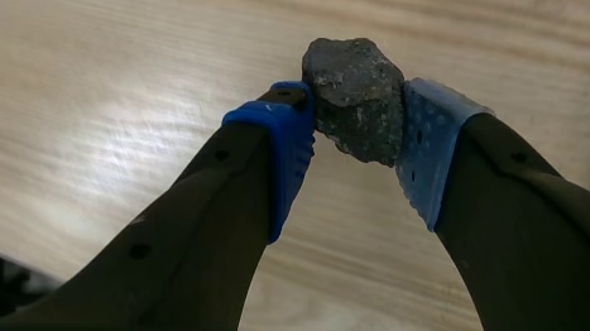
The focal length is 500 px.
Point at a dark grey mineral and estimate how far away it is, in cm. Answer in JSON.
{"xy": [354, 82], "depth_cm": 12.1}
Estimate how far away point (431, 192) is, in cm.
11.9
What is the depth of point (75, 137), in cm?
17.4
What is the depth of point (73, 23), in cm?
16.2
